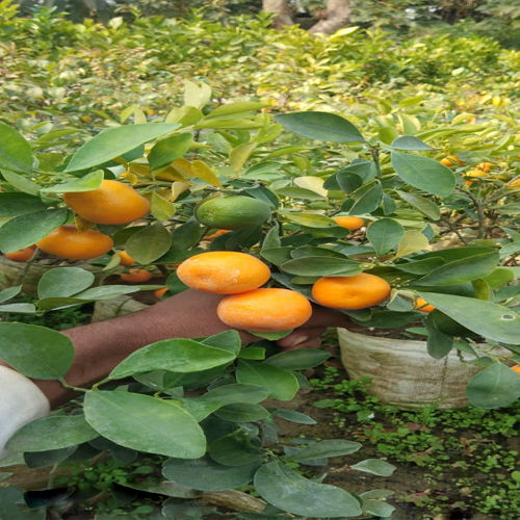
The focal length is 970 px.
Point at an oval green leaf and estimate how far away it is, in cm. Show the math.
Position in the image: (145, 423)
Edge pixels: (84, 404), (205, 444)
Apparent size = √((205 - 84)² + (444 - 404)²) = 127 px
Physical size ≈ 6.1 cm
Depth = focal length · physical size / apparent size = 970 · 6.1 / 127 = 46.6 cm
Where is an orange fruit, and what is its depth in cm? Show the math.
Position in the image: (264, 310)
Edge pixels: (216, 311), (311, 309)
Apparent size = √((311 - 216)² + (311 - 309)²) = 95 px
Physical size ≈ 5.7 cm
Depth = focal length · physical size / apparent size = 970 · 5.7 / 95 = 58.2 cm
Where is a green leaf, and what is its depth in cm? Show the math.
Position in the image: (173, 358)
Edge pixels: (110, 372), (233, 354)
Apparent size = √((233 - 110)² + (372 - 354)²) = 124 px
Physical size ≈ 6.3 cm
Depth = focal length · physical size / apparent size = 970 · 6.3 / 124 = 49.3 cm
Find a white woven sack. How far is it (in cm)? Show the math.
Position in the image: (406, 370)
Edge pixels: (341, 349), (465, 390)
Apparent size = √((465 - 341)² + (390 - 349)²) = 131 px
Physical size ≈ 22.2 cm
Depth = focal length · physical size / apparent size = 970 · 22.2 / 131 = 164.4 cm
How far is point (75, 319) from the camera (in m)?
1.941
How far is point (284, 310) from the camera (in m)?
0.582
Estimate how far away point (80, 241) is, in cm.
61.6
